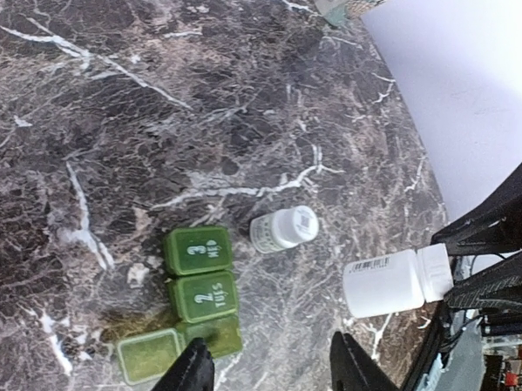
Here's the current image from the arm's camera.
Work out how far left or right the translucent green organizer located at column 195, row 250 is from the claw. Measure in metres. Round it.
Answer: 0.05 metres to the left
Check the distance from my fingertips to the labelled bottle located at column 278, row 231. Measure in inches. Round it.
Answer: 5 inches
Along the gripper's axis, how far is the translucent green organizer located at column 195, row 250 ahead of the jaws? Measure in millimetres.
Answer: 83 millimetres
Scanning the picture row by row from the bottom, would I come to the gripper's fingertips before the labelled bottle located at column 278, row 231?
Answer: yes
